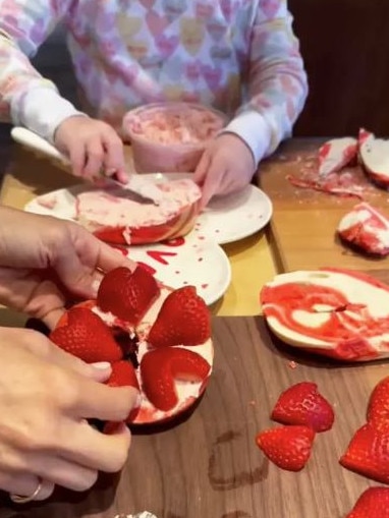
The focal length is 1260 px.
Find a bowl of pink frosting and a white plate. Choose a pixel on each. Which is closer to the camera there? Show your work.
Bowl of pink frosting: pixel (170, 134), depth: about 115.8 cm
White plate: pixel (163, 256), depth: about 103.1 cm
Comparison: 103.1 < 115.8
Closer to the camera: white plate
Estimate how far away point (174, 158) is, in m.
1.126
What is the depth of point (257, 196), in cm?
110.9
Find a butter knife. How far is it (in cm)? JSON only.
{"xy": [56, 155], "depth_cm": 110.8}
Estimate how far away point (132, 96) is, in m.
1.253
